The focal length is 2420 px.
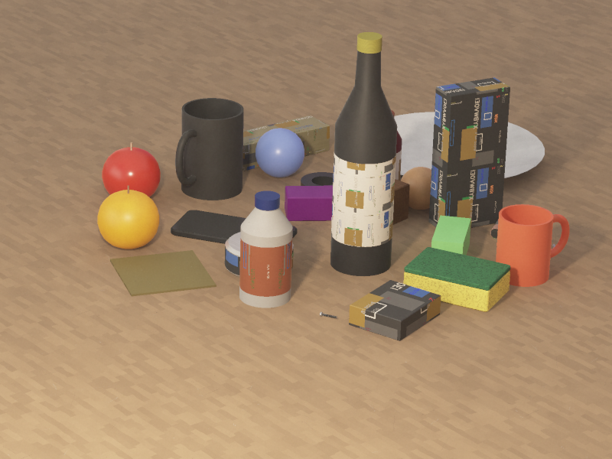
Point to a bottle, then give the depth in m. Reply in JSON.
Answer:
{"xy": [265, 254], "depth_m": 2.873}

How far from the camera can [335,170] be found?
2.963m

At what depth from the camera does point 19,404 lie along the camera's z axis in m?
2.659

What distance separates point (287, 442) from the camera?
2597mm

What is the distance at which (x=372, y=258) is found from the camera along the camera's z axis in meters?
2.986

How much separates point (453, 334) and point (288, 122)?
0.613 meters

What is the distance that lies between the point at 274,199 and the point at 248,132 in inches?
18.39

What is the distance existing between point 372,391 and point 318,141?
2.341 ft

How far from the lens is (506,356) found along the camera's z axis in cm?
280.1

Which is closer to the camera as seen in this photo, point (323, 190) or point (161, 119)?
point (323, 190)

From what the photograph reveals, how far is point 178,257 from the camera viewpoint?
302.2 cm

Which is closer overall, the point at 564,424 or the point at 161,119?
the point at 564,424

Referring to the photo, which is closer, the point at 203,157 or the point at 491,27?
the point at 203,157

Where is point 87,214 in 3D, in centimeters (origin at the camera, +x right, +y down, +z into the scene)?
(-28.4, -1.9, 314.4)

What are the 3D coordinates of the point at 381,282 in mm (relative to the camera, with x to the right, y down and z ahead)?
(93, 66, 2977)

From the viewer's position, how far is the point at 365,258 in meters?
2.983

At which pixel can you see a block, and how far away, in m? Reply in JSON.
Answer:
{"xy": [308, 203], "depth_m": 3.133}

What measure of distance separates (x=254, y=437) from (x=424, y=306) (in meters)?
0.345

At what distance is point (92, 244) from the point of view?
3.058 meters
